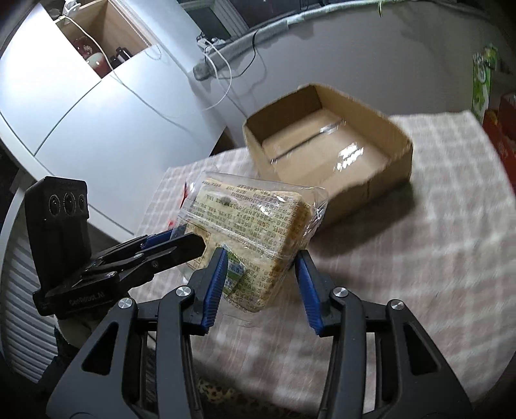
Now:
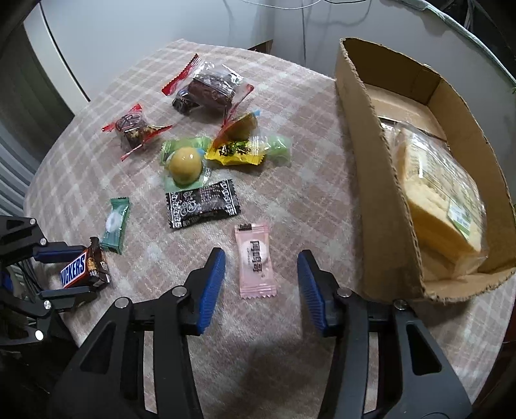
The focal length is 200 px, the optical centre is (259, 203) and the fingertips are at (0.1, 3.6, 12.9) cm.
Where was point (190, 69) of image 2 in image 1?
[187, 189]
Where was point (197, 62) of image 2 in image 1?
[188, 182]
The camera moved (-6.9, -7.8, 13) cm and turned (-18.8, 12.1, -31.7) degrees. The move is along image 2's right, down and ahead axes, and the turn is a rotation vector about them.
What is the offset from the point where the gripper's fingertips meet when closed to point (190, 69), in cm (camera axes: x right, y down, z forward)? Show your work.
Same point in image 1: (187, 189)
Lens distortion: too large to triangulate
Depth ≈ 14.6 cm
Right of the camera ≈ -6.4 cm
Down from the camera ≈ -12.4 cm
Offset = (right, down, depth) − fingertips = (-6.4, -12.4, 14.6) − (0.1, 3.6, 12.9) = (-6.5, -16.0, 1.7) cm
Between the fingers? no
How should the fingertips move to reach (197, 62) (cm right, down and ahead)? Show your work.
Same point in image 1: (188, 182)
Lens distortion: too large to triangulate
Depth ≈ 14.7 cm
Right of the camera ≈ -5.9 cm
Down from the camera ≈ -13.4 cm
Offset = (right, down, depth) − fingertips = (-5.9, -13.4, 14.7) − (0.1, 3.6, 12.9) = (-6.0, -17.0, 1.8) cm
Between the fingers? no
